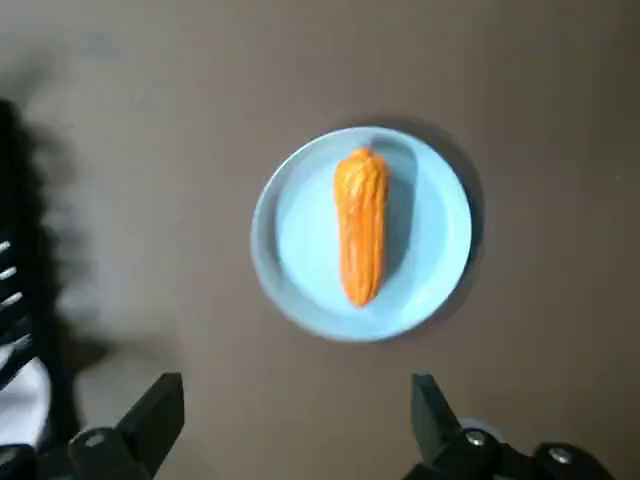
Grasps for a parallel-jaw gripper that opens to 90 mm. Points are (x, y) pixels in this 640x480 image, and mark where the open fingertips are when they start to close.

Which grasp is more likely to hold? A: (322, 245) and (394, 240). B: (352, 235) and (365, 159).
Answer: A

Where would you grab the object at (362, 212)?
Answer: [[323, 227], [392, 226]]

